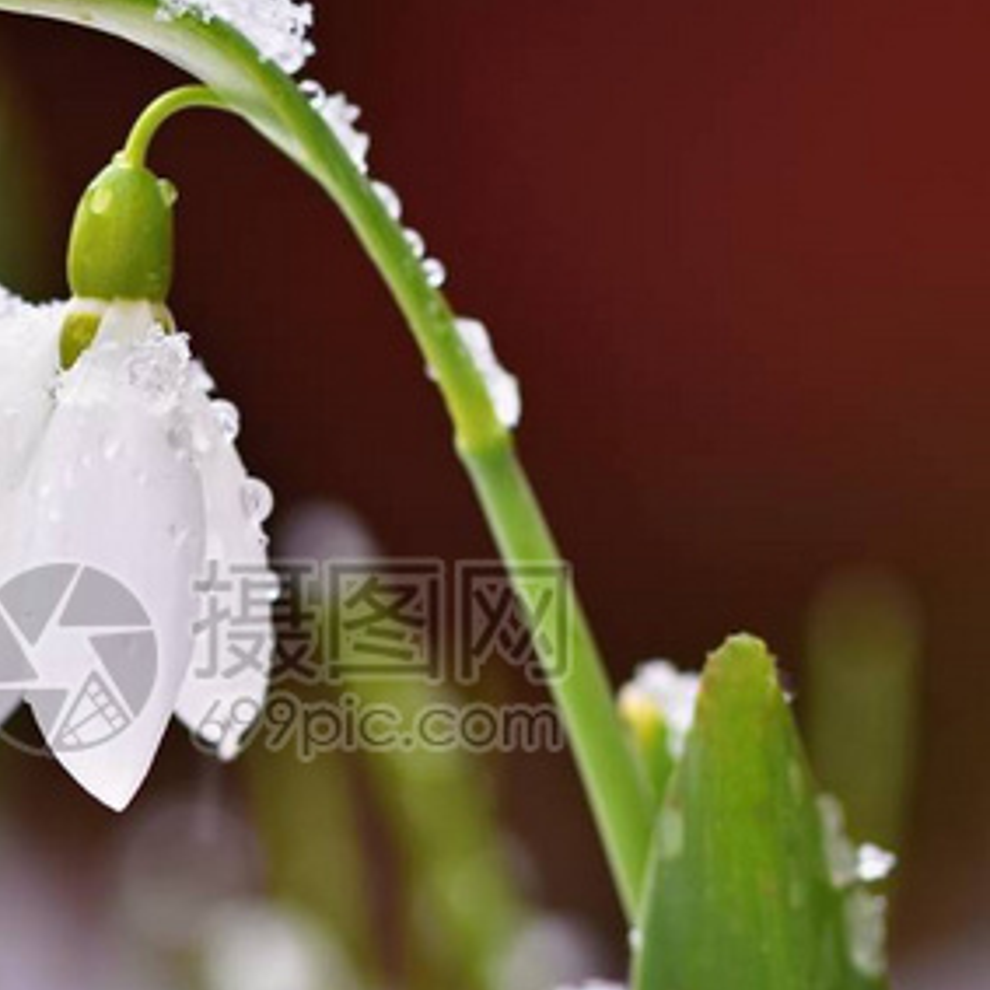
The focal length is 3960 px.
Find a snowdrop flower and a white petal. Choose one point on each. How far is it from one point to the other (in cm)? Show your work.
Snowdrop flower: pixel (89, 522), depth ≈ 15.0 cm
White petal: pixel (113, 557), depth ≈ 15.0 cm
Offset in the image plane ≈ 0.2 cm
Depth offset = 15.0 - 15.0 = 0.0 cm
Distance = sqrt(offset in the image plane^2 + depth offset^2) = sqrt(0.2^2 + 0.0^2) = 0.2 cm
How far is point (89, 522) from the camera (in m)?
0.150
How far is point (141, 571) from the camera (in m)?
0.150
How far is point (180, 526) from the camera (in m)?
0.151
